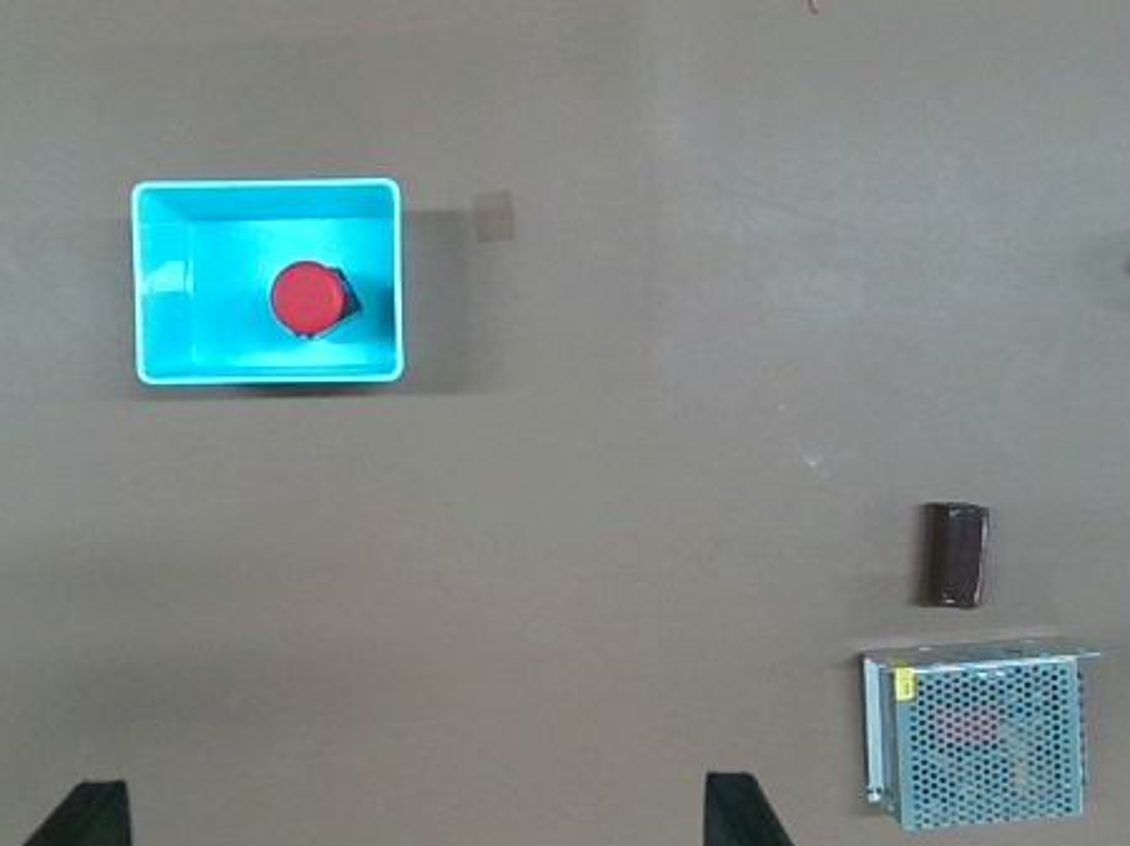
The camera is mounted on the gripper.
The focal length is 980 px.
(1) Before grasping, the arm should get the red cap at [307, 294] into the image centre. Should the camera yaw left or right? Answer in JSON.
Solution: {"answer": "left"}
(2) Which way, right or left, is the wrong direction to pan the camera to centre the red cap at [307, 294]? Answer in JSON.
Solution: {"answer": "right"}
